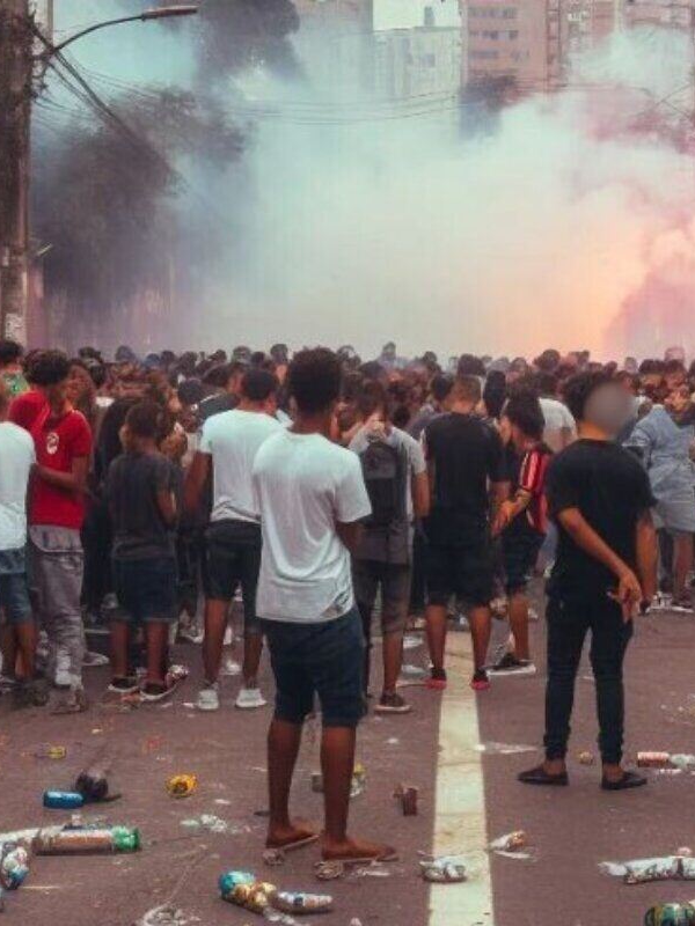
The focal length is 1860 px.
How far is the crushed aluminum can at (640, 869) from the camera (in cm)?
679.3
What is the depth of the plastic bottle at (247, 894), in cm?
645.7
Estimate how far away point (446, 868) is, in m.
6.78
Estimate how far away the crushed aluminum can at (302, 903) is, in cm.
639.1
